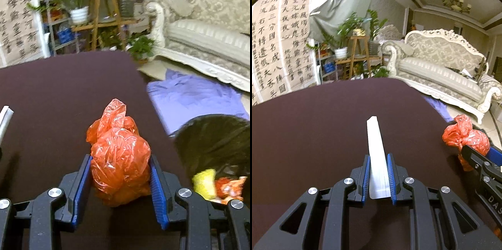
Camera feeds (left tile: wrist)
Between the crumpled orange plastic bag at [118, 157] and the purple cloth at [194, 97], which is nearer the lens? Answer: The crumpled orange plastic bag is the nearer one.
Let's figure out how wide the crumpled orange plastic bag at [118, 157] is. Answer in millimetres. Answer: Roughly 37 mm.
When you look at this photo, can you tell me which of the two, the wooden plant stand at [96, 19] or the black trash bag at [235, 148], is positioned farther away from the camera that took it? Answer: The wooden plant stand, it's more distant.
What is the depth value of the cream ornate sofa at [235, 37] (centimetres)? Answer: It's 114.1 cm away.
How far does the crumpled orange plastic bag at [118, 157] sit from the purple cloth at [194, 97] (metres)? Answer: Around 1.320 m, point to point.
